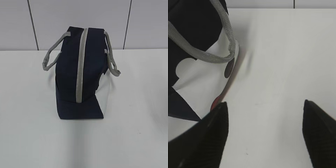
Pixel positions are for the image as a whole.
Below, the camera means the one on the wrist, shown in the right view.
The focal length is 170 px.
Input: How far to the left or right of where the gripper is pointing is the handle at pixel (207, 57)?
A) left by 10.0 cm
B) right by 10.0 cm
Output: A
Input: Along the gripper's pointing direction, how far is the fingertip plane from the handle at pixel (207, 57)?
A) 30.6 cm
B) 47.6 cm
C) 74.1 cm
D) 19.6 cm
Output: D
